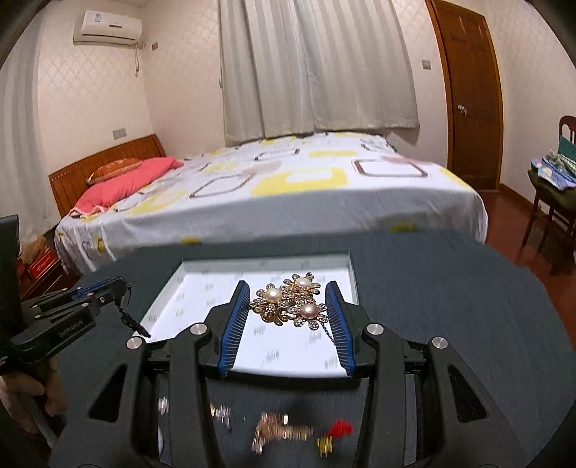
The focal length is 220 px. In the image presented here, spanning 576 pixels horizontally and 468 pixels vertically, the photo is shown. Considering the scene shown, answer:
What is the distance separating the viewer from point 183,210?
1.994ft

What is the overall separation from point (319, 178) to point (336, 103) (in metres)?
1.315

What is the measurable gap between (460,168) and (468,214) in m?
1.773

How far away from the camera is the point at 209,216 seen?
586 millimetres

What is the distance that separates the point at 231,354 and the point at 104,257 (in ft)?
3.423

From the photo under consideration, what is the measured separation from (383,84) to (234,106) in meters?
1.267

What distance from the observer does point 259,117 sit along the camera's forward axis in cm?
171.8

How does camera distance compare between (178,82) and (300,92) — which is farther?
(178,82)

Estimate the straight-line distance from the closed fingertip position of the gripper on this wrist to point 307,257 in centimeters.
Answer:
24.3

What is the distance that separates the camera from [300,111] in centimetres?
159.5

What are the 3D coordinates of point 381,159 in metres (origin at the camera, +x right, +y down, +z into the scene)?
(0.346, -0.269, 0.738)

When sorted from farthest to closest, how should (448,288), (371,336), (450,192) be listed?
(450,192) → (448,288) → (371,336)

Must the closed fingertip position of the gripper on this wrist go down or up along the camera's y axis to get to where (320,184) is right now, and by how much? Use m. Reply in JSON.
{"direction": "up", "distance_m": 0.159}

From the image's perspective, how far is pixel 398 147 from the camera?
1.677 metres

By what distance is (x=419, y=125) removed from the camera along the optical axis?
1535mm

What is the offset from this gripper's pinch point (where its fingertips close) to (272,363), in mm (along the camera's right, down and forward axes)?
(-20, 124, 109)

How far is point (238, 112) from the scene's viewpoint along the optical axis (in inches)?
66.22

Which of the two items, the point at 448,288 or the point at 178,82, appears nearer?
the point at 448,288

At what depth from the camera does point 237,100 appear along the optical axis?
1.629 meters

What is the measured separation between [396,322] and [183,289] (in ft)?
1.219

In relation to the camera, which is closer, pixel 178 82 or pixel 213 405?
pixel 213 405

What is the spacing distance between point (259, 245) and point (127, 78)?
239.6cm

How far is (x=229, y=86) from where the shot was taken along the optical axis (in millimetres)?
1565

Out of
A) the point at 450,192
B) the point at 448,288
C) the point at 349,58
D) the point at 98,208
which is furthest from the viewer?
the point at 349,58

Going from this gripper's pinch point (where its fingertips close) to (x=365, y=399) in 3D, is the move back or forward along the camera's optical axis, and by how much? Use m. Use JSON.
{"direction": "forward", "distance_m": 0.048}

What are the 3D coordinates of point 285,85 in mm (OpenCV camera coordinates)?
(-19, -1195, 1520)

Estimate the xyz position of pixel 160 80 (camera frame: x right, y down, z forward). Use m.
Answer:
(-1.324, -1.575, 1.620)
